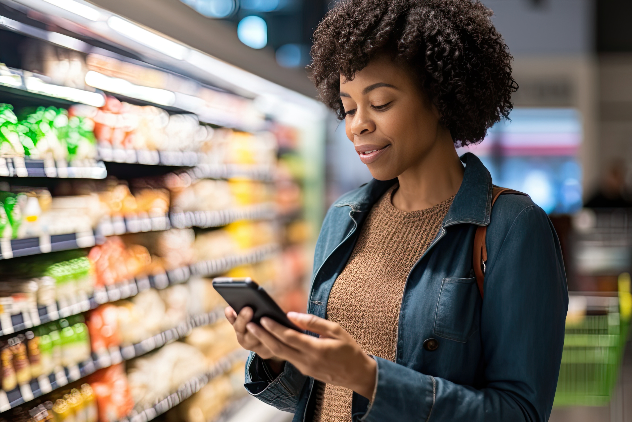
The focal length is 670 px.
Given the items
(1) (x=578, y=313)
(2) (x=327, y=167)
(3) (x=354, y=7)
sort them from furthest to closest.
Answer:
(2) (x=327, y=167) → (1) (x=578, y=313) → (3) (x=354, y=7)

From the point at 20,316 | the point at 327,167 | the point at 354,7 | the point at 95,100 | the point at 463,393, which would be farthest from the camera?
the point at 327,167

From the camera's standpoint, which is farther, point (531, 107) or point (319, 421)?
point (531, 107)

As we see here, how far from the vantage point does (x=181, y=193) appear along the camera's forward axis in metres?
3.99

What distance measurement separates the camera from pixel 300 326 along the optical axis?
45.4 inches

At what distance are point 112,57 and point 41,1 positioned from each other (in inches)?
29.8

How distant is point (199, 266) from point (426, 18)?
289 centimetres

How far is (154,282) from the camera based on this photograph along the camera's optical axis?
3561mm

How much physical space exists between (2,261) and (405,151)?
197 cm

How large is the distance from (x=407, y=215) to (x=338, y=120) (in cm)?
38

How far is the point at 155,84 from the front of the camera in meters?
3.66

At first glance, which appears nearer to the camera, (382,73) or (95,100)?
(382,73)

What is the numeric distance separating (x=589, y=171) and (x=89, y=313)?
922 centimetres

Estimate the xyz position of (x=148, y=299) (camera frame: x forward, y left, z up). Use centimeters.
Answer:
(360, 89, -47)

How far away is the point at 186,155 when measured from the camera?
3.96 m

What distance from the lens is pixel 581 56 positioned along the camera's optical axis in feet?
33.6

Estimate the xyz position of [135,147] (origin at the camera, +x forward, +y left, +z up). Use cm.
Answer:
(347, 93, 32)

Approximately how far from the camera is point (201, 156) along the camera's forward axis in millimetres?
4202

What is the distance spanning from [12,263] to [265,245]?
105 inches

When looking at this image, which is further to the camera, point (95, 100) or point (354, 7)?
point (95, 100)

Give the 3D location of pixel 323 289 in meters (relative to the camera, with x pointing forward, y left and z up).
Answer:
(1.53, -0.02, -0.18)

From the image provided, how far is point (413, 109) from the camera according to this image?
55.7 inches

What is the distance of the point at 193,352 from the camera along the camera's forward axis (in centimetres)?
405
